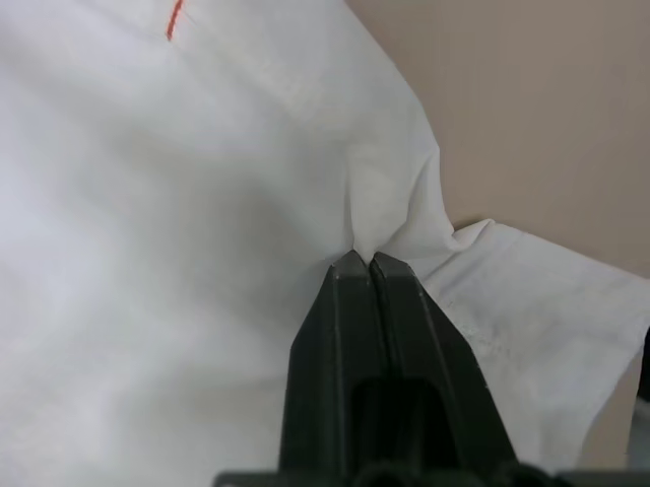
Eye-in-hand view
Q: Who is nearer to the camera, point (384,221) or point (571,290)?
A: point (384,221)
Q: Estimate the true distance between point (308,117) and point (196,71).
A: 0.9 inches
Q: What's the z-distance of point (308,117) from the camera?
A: 3.2 inches
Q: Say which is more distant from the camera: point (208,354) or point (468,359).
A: point (208,354)
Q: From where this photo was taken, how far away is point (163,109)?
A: 3.1 inches
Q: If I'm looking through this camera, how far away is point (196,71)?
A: 3.1 inches
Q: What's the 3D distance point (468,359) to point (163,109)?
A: 2.9 inches
